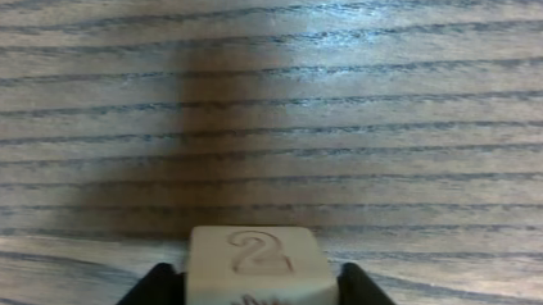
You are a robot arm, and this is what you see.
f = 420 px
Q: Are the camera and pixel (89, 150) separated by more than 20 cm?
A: no
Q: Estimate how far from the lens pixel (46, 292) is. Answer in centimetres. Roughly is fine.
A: 11 cm
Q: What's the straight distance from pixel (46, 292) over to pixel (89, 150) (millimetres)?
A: 42 mm
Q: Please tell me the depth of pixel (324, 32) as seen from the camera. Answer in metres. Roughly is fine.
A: 0.10 m
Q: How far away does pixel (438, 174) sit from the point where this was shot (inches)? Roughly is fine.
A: 4 in
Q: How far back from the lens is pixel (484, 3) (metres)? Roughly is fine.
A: 0.11 m
